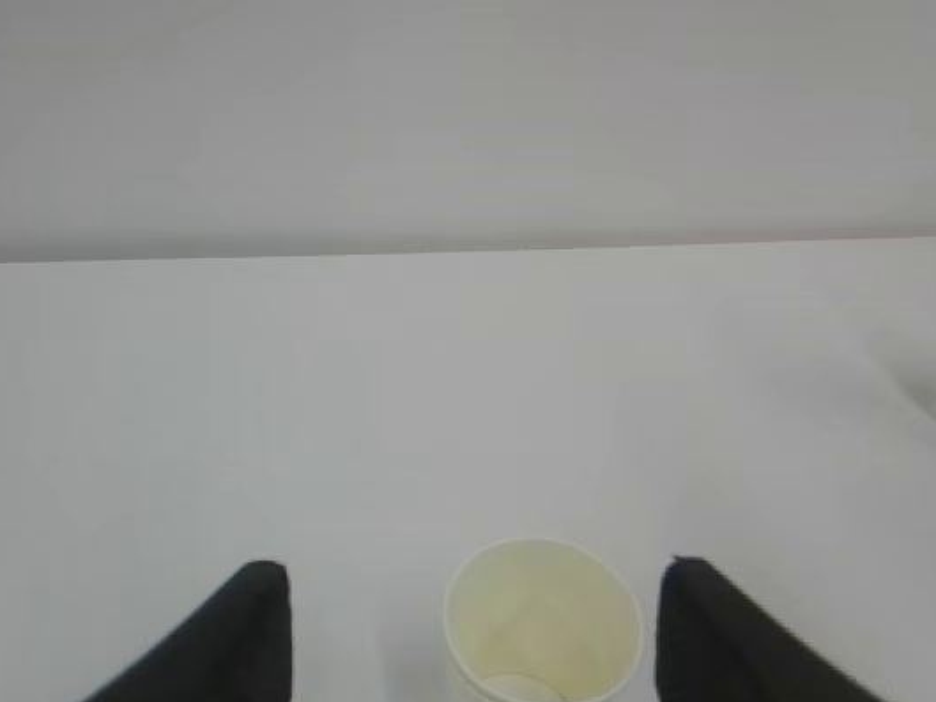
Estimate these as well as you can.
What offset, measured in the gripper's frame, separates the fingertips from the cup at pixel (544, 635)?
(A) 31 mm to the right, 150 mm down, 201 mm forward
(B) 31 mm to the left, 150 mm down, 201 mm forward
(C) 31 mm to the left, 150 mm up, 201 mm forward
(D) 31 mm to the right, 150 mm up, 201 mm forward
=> (A)
